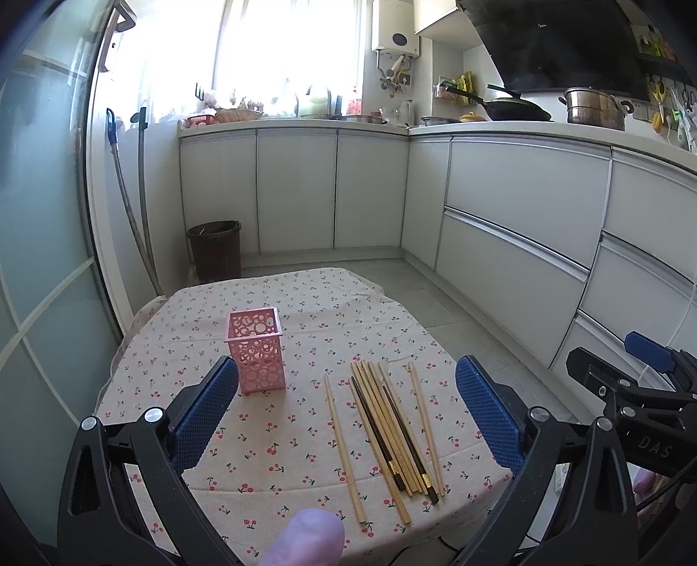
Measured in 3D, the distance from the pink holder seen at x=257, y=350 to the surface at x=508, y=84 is 172.2 centimeters.
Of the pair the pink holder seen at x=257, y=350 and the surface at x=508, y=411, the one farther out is the pink holder seen at x=257, y=350.
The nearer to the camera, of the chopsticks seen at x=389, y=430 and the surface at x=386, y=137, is the chopsticks seen at x=389, y=430.
